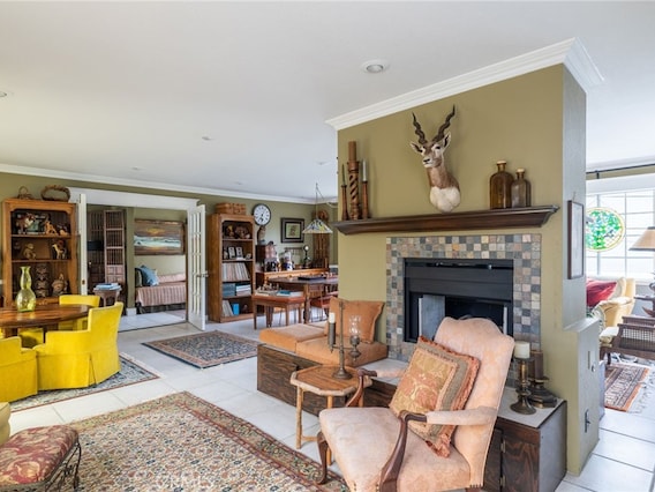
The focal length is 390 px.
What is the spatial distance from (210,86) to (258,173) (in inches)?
132

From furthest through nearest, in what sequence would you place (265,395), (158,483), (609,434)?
1. (265,395)
2. (609,434)
3. (158,483)

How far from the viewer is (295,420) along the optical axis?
3.07 m

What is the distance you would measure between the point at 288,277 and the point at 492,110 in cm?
571

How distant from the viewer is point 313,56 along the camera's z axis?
7.95ft

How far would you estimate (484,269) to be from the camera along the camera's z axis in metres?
2.82

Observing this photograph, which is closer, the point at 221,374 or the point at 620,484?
the point at 620,484

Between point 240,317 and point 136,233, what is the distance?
331 centimetres

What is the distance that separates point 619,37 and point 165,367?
4815mm

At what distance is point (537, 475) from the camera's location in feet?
6.81

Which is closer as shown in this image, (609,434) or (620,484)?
(620,484)

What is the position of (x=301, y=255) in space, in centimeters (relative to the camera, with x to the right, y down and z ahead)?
(-63, 24, 947)

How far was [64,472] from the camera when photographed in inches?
80.8

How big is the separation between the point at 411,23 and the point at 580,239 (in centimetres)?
181

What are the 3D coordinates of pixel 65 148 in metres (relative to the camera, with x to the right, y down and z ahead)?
(-3.04, -1.13, 4.45)

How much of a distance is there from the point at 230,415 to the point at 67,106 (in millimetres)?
2853

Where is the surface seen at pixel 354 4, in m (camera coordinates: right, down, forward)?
(0.13, -1.16, 1.90)

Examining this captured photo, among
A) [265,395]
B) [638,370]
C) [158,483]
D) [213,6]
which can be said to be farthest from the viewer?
[638,370]

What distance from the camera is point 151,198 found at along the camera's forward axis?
666 cm

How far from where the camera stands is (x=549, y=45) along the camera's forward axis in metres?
2.37

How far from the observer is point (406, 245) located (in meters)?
3.23

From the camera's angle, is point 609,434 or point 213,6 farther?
point 609,434

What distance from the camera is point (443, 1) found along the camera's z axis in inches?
75.0
